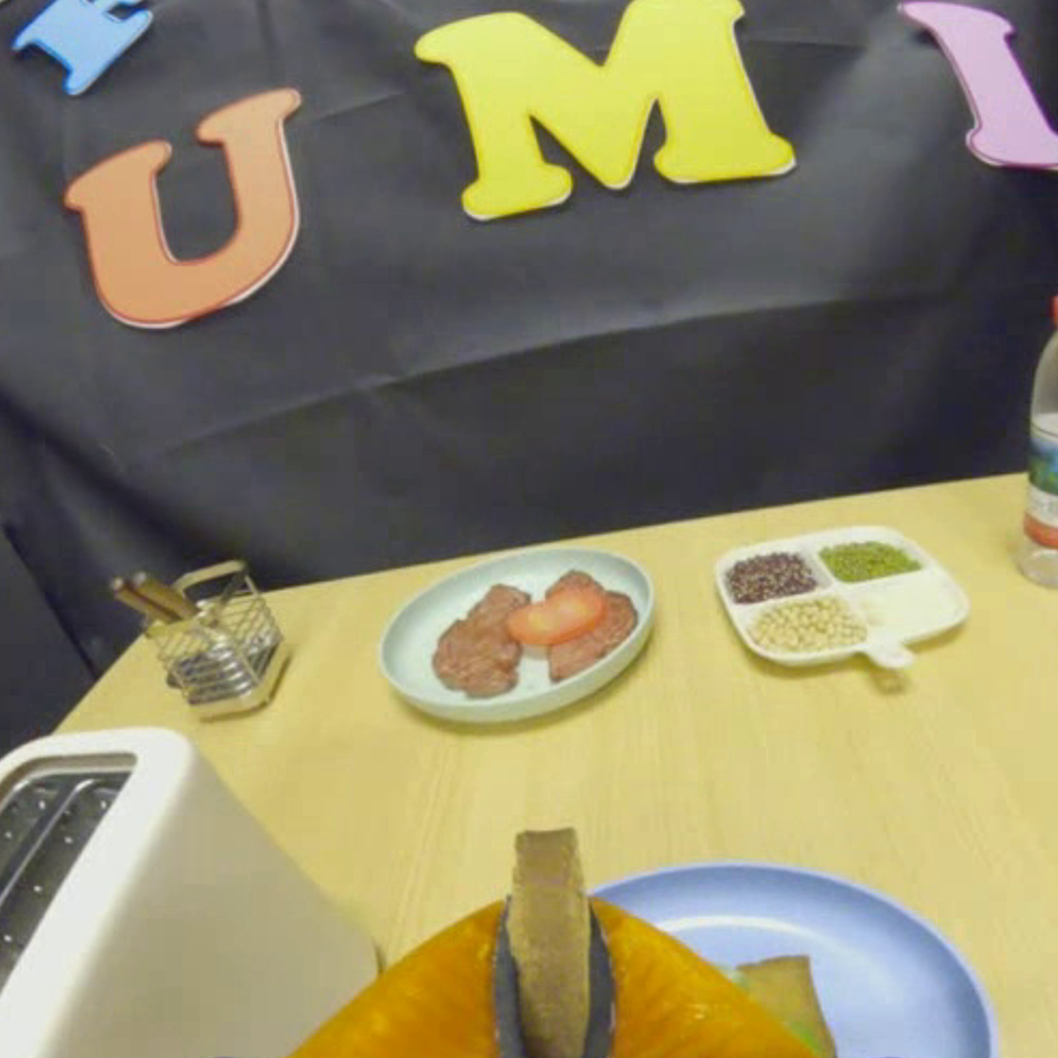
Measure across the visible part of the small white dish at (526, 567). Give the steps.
Real span ~ 20.6 cm
Edges: (382, 670), (653, 602)
Span in pixels = sqrt((653 - 382)**2 + (670 - 602)**2) = 279 px
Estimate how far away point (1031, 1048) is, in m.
0.164
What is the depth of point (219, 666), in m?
0.474
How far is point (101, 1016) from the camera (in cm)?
10.6
